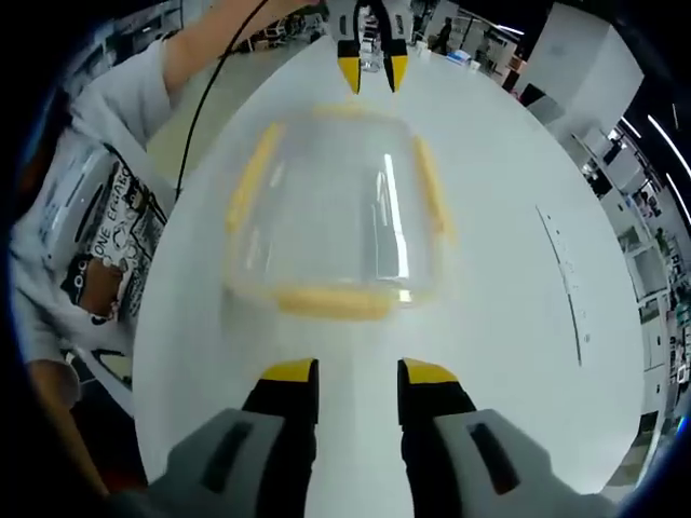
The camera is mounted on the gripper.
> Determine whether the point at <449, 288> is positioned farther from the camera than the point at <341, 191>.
No
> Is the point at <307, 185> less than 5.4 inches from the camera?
No
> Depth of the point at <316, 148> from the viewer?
Around 10.5 inches
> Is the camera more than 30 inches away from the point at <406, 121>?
No
